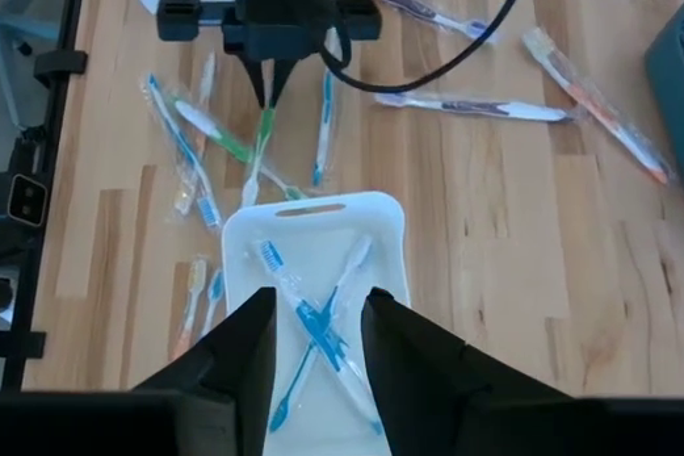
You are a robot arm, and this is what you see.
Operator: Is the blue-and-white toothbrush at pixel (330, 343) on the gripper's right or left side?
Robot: right
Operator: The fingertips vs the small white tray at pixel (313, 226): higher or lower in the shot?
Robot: lower
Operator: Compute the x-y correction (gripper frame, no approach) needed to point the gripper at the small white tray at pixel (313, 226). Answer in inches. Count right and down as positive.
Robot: 0.7, 2.7
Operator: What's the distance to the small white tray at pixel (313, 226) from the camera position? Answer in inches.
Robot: 14.7
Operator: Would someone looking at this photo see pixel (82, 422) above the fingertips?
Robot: no
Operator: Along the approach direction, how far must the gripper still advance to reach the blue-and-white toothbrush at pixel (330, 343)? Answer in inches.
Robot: 8.4
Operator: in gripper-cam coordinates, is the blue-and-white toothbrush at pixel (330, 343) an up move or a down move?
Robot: down
